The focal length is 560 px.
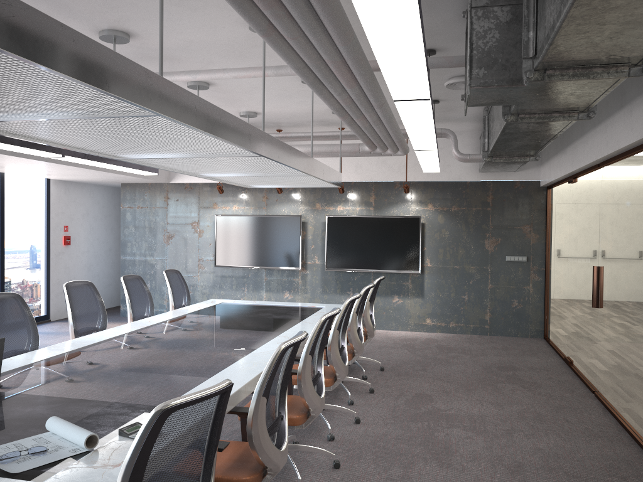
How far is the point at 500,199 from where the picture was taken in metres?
9.06

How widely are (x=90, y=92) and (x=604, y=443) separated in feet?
14.9

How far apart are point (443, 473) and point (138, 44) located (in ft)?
14.3

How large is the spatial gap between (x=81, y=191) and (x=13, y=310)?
6.76m

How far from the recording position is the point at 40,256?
32.0ft

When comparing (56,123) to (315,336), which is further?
(315,336)

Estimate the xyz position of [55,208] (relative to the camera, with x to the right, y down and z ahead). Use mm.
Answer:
(-4811, -596, 10074)

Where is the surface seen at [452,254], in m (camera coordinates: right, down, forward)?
(2.17, 0.22, 9.25)

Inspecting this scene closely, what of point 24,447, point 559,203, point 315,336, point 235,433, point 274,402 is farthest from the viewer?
point 559,203

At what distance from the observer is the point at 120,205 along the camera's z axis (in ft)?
39.6

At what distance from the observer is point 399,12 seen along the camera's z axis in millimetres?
1872

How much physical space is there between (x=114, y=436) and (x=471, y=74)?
9.98 feet

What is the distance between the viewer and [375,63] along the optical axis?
486cm

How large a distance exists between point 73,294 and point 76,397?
254cm

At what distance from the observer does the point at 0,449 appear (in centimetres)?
241

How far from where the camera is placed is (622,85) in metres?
4.75

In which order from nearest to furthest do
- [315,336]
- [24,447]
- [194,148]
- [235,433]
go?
[24,447], [315,336], [194,148], [235,433]

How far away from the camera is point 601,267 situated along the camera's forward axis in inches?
227

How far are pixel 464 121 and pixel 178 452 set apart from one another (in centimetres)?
727

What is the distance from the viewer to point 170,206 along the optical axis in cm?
1036

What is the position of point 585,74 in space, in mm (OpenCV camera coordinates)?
(1537, -967, 3241)

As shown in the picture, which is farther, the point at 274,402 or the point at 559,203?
the point at 559,203

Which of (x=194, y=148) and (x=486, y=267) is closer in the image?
(x=194, y=148)
